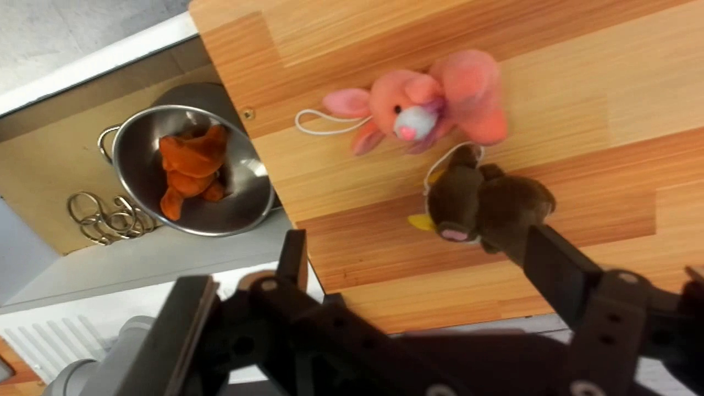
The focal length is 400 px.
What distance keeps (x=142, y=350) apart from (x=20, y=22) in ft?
3.460

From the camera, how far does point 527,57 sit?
0.639ft

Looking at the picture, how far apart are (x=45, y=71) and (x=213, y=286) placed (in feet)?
3.394

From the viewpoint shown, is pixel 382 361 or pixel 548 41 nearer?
pixel 382 361

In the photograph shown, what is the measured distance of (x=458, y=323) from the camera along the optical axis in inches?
11.12

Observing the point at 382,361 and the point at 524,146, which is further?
the point at 524,146

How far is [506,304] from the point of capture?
268mm

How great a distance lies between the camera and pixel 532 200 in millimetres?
195

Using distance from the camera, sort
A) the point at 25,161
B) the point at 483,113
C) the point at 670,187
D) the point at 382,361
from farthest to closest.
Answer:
the point at 25,161
the point at 670,187
the point at 483,113
the point at 382,361

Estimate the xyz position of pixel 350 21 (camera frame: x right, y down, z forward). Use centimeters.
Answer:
(0.0, -8.7, 19.9)

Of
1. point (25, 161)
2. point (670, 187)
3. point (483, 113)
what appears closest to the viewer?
point (483, 113)

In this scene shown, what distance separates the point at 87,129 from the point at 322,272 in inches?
9.72

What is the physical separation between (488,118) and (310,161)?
10.3 cm

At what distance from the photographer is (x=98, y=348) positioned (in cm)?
36.2

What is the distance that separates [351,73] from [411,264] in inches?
5.01

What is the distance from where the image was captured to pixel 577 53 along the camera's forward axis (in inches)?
7.51

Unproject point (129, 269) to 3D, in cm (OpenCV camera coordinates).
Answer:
(-19.5, 6.3, 35.5)

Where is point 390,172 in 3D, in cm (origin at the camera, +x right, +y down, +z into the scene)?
(2.3, -1.5, 23.5)

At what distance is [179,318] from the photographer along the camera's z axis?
3.81 inches

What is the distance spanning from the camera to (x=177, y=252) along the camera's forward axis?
34.9 centimetres

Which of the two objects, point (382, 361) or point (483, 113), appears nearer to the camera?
point (382, 361)

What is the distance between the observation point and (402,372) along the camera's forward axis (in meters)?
0.072

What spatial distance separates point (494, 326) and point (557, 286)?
155mm
